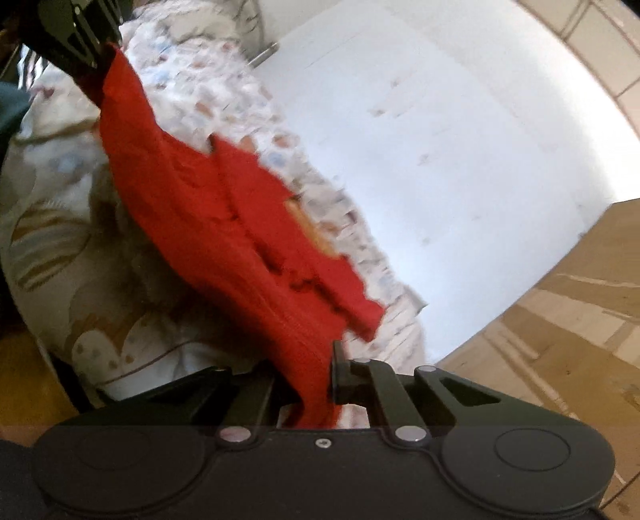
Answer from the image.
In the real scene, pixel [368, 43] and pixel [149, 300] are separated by two hundred ten centimetres, point to point.
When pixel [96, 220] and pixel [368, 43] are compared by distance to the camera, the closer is pixel [96, 220].
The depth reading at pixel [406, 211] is one hundred fifty-seven centimetres.
